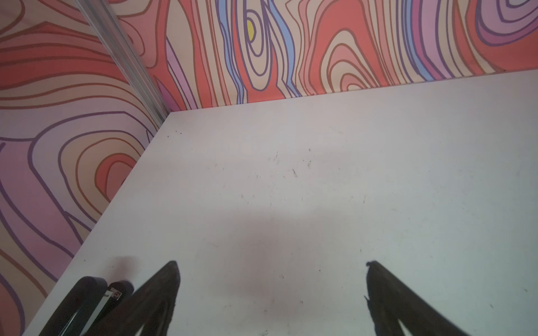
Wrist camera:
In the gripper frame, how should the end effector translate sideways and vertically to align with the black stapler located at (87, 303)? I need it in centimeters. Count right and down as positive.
(-17.6, 10.5)
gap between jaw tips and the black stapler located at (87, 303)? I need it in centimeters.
20.9
